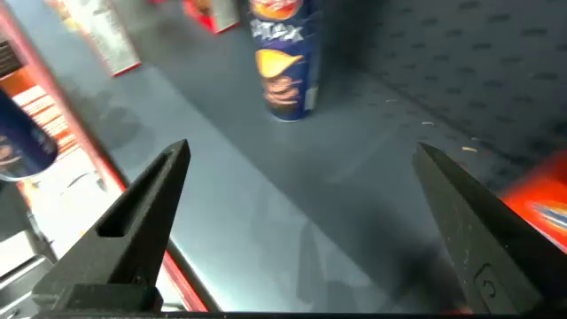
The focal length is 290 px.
range to the chips can at column 283, row 62:
31 cm
distance from camera to point column 120, row 155:
37 cm
camera range to point column 176, row 152:
11 cm
farther of point column 462, row 101 and point column 198, row 92:
point column 198, row 92
straight-line distance the chips can at column 283, row 62 to point column 462, row 101:
20 cm
